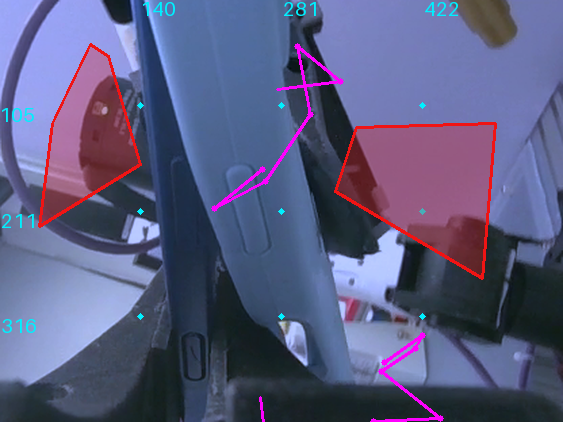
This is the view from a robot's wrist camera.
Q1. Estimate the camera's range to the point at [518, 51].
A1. Approx. 65.0 centimeters

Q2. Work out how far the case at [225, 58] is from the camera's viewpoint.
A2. Approx. 6.6 centimeters

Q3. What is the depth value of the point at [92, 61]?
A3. Approx. 74.7 centimeters

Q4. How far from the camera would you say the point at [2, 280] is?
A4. Approx. 339.2 centimeters

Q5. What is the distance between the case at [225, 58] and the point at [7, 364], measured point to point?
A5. Approx. 340.6 centimeters

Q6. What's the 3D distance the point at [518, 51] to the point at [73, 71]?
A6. Approx. 54.3 centimeters

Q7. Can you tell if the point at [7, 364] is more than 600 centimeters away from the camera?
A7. No

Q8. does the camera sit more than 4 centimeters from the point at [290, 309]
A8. Yes

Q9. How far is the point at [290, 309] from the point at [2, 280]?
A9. Approx. 372.3 centimeters

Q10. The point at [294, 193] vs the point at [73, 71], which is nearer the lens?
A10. The point at [294, 193]

